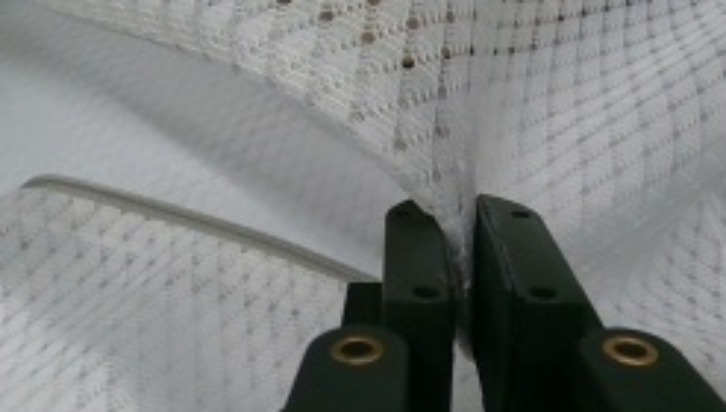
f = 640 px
Check: the point at (495,183) nearer than 20 cm to camera? (yes/no) Answer: Yes
Is the point at (210,148) located more distant from the camera compared to the point at (245,401)? (yes/no) Answer: Yes
Which would the camera see as farther away: the point at (121,251) or the point at (577,130)? Answer: point at (121,251)
Is it the point at (686,304) or the point at (218,157) that's farther from the camera? Answer: point at (218,157)
Estimate the true distance between the point at (245,401) and the point at (218,157). Use cm. Round it. Just the number. Answer: 8
